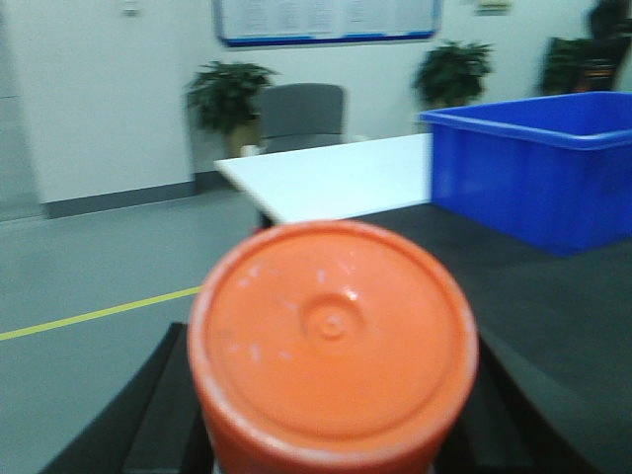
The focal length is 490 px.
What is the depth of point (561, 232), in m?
0.694
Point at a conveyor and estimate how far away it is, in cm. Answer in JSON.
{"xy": [553, 316], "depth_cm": 57.5}
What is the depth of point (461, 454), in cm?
8.2
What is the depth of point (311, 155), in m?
1.383
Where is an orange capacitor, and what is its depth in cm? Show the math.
Pixel: (333, 341)
Edge pixels: (189, 347), (478, 347)
Apparent size = 478 - 189 = 289 px
True size: about 5.0 cm
Distance from the camera = focal length * true size / apparent size = 490 * 5.0 / 289 = 8.5 cm
